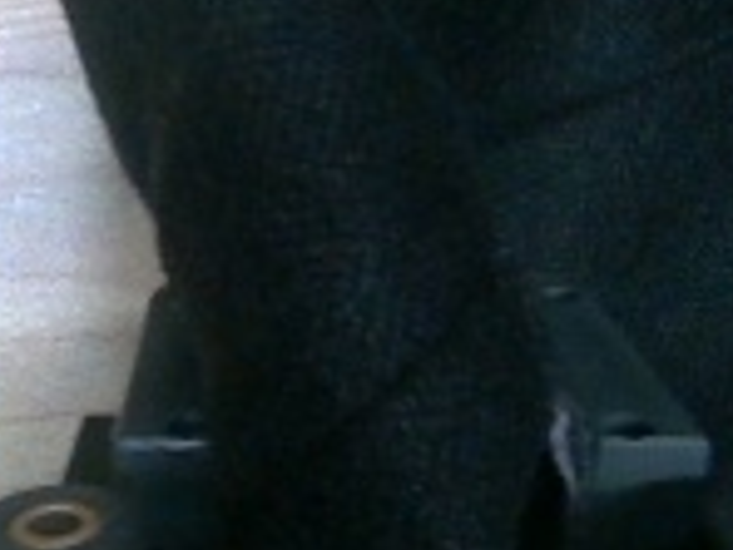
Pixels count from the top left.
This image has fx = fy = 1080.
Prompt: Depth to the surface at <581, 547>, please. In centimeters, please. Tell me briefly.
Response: In this image, the depth of the surface at <581, 547> is roughly 7.9 cm.

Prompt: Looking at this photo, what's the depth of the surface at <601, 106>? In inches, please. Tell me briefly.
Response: The camera is separated from the surface at <601, 106> by 5.6 in.

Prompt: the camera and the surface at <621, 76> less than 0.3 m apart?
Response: yes

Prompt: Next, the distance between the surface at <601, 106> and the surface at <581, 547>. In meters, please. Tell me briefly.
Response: The surface at <601, 106> and the surface at <581, 547> sit about 0.077 m from each other.

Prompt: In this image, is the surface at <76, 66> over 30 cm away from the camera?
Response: no

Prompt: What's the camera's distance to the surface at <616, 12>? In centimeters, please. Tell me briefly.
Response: Measured from the camera, the surface at <616, 12> is 14.5 cm away.

